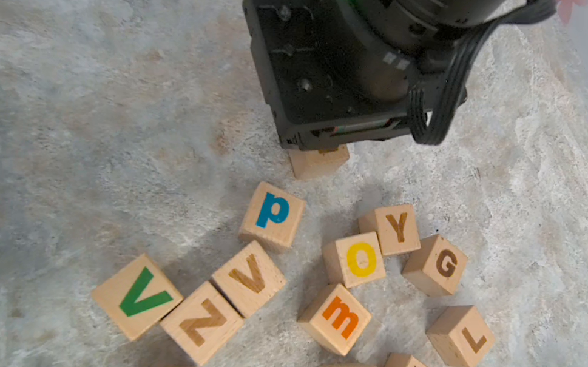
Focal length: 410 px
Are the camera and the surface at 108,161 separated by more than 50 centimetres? no
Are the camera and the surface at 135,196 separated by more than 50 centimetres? no
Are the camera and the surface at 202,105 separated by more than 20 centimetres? yes
